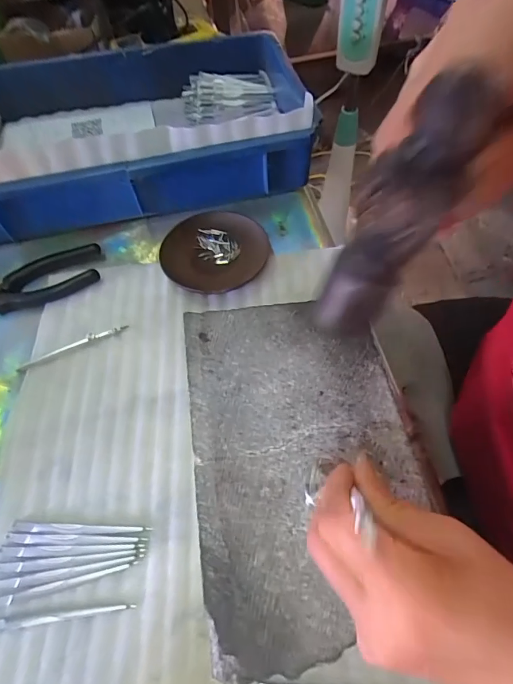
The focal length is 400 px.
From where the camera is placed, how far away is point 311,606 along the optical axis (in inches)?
9.21

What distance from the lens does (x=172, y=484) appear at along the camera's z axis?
0.324m

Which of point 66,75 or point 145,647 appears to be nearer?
point 145,647

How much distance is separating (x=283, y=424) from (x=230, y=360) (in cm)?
6.6

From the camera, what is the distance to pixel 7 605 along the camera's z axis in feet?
0.945

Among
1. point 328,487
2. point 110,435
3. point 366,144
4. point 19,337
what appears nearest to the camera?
point 328,487

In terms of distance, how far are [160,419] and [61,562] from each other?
0.126 meters

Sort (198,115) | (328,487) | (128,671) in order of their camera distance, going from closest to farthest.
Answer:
(328,487)
(128,671)
(198,115)

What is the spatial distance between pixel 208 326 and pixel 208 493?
0.431ft

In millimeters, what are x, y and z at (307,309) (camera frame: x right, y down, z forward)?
(43, -28, 342)

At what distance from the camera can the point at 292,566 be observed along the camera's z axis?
0.245 metres

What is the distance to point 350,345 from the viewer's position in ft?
1.052

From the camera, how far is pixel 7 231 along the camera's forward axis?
44.9 cm

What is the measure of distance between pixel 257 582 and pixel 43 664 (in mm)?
165

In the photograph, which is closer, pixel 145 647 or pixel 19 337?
pixel 145 647

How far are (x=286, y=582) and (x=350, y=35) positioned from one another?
0.802 metres

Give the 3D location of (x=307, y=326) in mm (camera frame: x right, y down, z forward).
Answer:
(43, -13, 333)

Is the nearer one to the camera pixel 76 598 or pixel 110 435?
pixel 76 598

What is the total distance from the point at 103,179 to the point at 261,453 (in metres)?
0.324

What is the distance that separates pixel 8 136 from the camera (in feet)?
1.919

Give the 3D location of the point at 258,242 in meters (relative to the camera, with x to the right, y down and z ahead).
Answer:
(0.002, -0.111, 0.450)

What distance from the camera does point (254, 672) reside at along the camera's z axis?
0.220 m

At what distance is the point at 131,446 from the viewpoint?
0.342 meters
